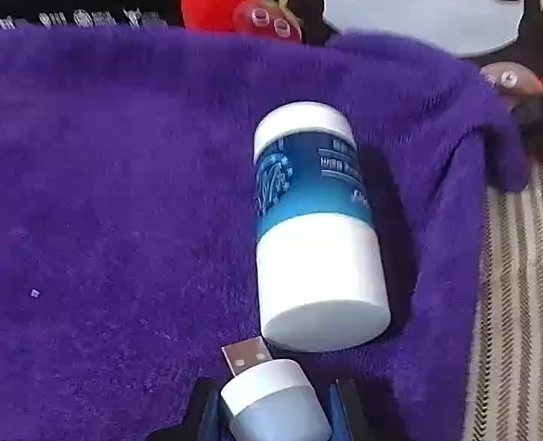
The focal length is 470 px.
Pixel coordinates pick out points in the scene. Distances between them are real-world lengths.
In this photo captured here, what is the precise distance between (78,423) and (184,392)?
0.034m

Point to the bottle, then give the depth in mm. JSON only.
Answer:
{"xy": [314, 232], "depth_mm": 121}

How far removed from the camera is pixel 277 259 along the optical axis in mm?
123

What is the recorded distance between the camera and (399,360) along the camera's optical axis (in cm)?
12.6

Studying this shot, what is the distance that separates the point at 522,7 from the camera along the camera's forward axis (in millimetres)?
166

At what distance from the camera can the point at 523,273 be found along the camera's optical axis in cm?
15.9

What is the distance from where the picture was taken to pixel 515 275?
158 mm

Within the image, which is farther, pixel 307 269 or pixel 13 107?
pixel 13 107

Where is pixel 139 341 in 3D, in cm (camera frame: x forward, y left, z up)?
(13.8, 4.1, -3.7)

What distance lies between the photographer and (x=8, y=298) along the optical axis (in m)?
0.148

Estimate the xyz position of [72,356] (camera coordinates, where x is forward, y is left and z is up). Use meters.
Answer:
(0.135, 0.064, -0.042)

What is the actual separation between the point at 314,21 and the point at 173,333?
0.475 ft

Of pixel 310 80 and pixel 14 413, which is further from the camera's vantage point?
pixel 310 80

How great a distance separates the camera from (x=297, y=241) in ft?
0.399

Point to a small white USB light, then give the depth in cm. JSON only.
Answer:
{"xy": [275, 417], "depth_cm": 9.9}

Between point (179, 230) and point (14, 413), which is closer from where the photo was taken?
point (14, 413)

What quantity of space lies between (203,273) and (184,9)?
0.141 meters

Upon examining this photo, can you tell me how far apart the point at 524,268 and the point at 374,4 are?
0.124 metres

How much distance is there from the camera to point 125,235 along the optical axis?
0.163 metres
